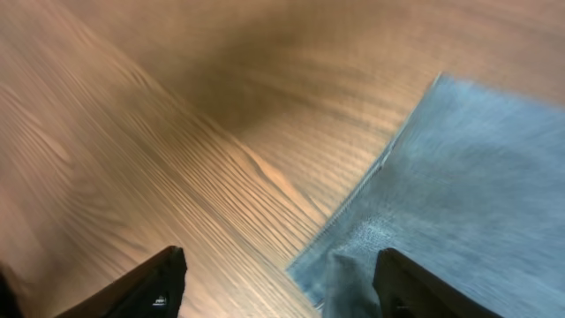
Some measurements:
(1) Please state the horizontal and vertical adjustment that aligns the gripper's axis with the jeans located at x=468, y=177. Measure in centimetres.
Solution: 14.5 centimetres to the right, 3.4 centimetres down.
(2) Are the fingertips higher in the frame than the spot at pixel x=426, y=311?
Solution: Yes.
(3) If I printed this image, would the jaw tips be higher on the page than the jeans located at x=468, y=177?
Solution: No.
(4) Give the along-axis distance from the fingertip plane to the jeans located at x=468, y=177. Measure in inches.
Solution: About 4.8 inches.
